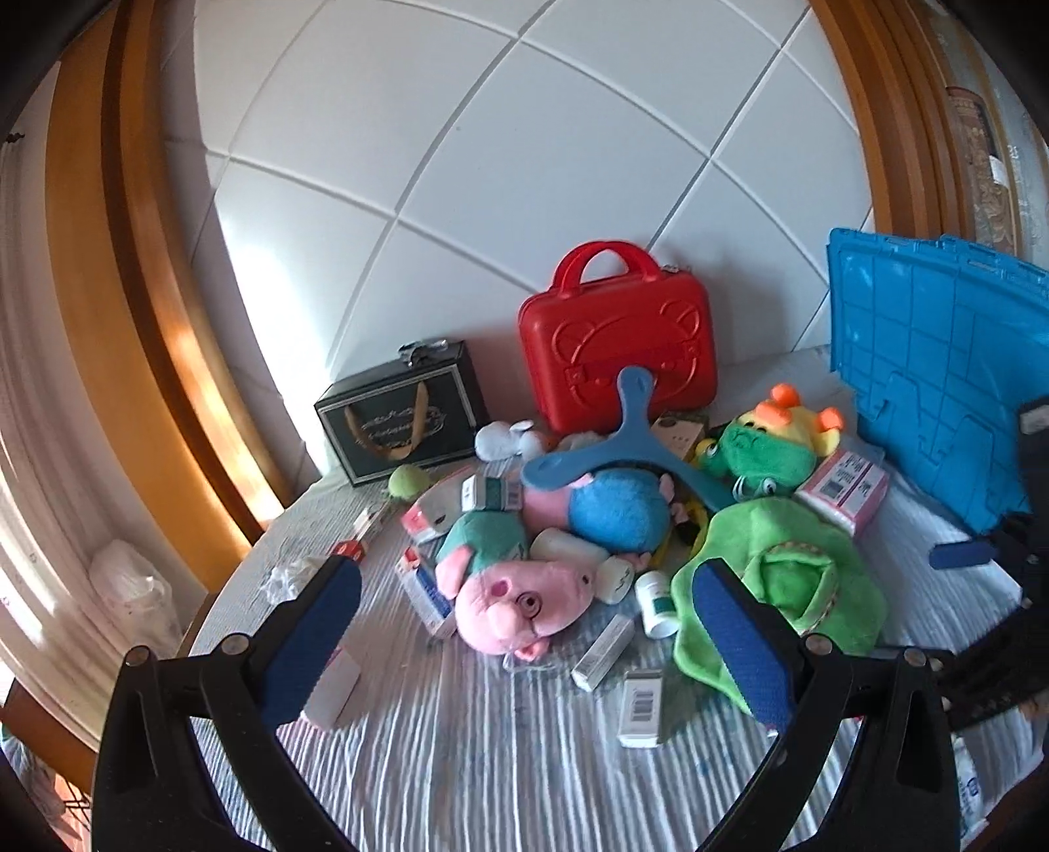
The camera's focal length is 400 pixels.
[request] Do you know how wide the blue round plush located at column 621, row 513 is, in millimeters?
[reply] 107 millimeters
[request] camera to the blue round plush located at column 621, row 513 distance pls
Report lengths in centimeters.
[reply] 39.0 centimeters
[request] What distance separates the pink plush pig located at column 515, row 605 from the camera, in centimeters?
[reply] 32.1 centimeters
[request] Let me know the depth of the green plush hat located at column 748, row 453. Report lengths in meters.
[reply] 0.393 meters
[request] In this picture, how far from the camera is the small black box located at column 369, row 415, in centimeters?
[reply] 65.2 centimeters
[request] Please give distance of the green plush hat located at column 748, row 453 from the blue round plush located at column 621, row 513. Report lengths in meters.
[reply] 0.161 meters
